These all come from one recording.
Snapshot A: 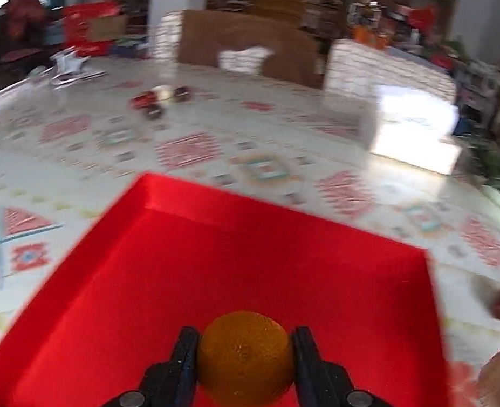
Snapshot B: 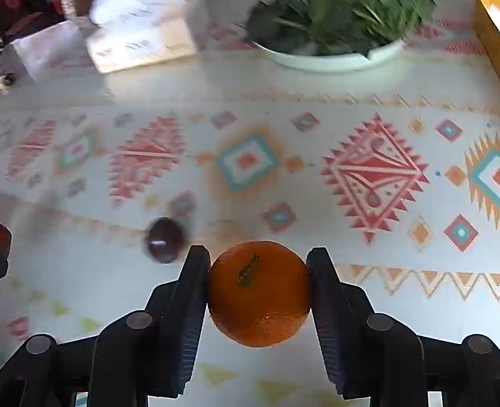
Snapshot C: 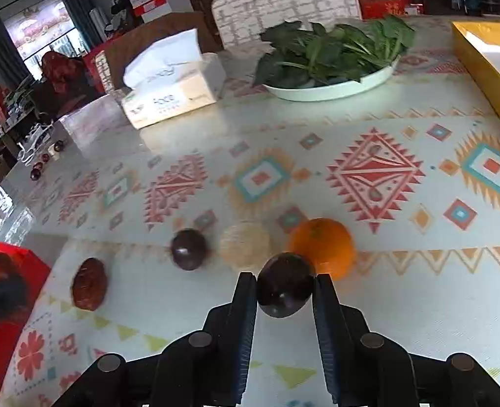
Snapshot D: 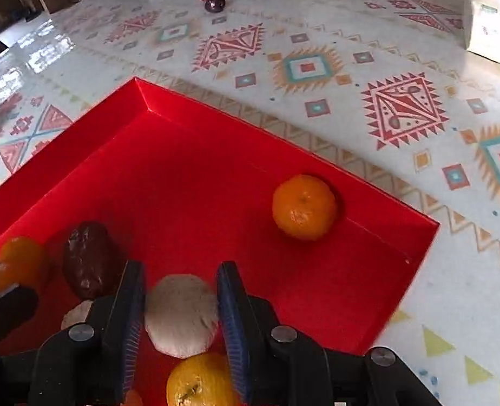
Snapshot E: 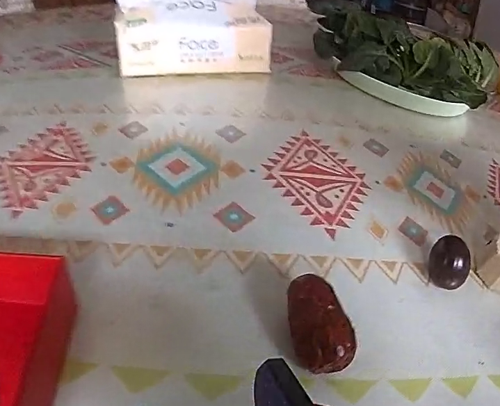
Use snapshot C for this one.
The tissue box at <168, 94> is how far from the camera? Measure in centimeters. 38.3
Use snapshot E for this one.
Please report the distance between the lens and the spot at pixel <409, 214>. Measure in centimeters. 26.6
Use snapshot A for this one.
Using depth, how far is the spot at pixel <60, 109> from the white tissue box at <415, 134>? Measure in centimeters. 53.0
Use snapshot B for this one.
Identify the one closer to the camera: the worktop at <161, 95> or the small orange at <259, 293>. small orange
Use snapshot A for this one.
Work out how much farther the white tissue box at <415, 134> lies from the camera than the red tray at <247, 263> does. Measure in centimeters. 18.8
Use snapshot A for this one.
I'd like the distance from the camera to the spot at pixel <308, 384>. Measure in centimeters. 8.6
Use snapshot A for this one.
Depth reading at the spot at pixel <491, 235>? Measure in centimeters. 34.3
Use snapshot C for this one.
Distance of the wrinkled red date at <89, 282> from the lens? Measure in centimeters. 20.6
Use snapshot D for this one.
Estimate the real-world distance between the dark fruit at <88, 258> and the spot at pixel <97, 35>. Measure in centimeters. 39.3
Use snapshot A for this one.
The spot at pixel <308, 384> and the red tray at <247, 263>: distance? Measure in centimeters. 15.3
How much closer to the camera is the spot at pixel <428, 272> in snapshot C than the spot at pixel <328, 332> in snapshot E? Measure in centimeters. 2.4
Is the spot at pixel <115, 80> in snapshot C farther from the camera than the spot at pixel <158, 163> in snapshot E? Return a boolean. True
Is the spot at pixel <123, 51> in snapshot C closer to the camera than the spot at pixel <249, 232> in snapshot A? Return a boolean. False
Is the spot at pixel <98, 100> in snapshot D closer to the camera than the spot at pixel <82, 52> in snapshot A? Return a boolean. True
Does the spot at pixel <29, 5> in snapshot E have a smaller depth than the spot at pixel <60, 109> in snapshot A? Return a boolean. False
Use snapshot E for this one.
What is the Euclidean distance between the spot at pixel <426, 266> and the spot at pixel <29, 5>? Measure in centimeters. 83.7
